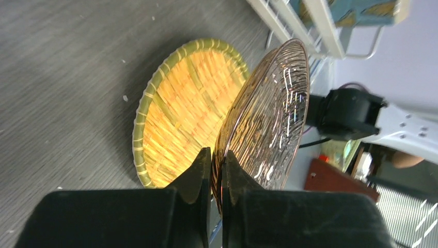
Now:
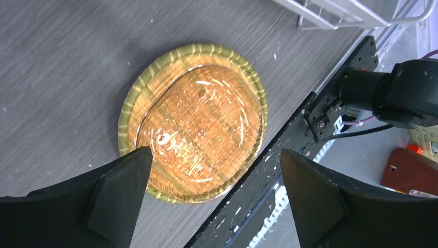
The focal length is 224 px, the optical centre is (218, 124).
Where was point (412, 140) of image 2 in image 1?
[322, 152]
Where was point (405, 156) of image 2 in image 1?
[320, 164]
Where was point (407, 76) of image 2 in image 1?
[341, 100]
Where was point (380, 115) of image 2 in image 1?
[323, 130]
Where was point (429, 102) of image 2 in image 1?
[357, 120]
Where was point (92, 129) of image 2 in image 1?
[69, 139]
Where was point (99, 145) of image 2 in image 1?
[75, 160]
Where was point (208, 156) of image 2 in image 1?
hidden
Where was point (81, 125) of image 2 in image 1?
[56, 133]
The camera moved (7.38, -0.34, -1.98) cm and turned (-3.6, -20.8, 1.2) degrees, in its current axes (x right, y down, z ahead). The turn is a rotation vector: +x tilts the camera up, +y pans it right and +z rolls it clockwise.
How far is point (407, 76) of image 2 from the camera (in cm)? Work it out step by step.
In image 1: (341, 100)
Lens distortion: small
Without the rotation = (341, 100) rotated by (3.6, 20.8, -1.2) degrees = (483, 70)
Shift in x = 483 − 407 = 76 px
Pixels from centre = 483 − 218 = 265 px
Depth = (focal length × move right − pixels from centre × move ahead) ÷ shift = (224 × 7.38 − 265 × (-1.98)) ÷ 76 = (1653.12 − (-524.7)) ÷ 76 = 2177.82 ÷ 76 = 28.7 cm
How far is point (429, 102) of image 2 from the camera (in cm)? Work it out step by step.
In image 1: (357, 120)
Lens distortion: small
Without the rotation = (357, 120) rotated by (3.6, 20.8, -1.2) degrees = (512, 96)
Shift in x = 512 − 429 = 83 px
Pixels from centre = 512 − 218 = 294 px
Depth = (focal length × move right − pixels from centre × move ahead) ÷ shift = (224 × 7.38 − 294 × (-1.98)) ÷ 83 = (1653.12 − (-582.12)) ÷ 83 = 2235.24 ÷ 83 = 26.9 cm
